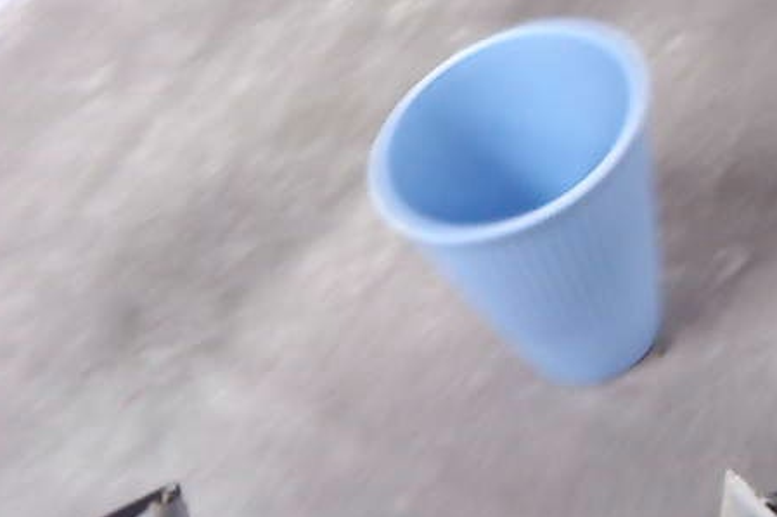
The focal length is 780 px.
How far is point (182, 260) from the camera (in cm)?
43.4
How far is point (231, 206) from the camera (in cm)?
44.2
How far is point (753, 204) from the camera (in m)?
0.311
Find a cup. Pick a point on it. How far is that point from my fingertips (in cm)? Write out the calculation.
Where the fingertips would meet: at (462, 505), depth ≈ 13.4 cm
Cup: at (509, 166), depth ≈ 28.3 cm
Forward = object depth − fingertip depth = 28.3 − 13.4 = 14.9 cm
Right of the fingertips ≈ 1.7 cm
Down from the fingertips ≈ -9.4 cm
Straight-line distance = √(forward² + right² + down²) = √(14.9² + 1.7² + (-9.4)²) = 17.7 cm
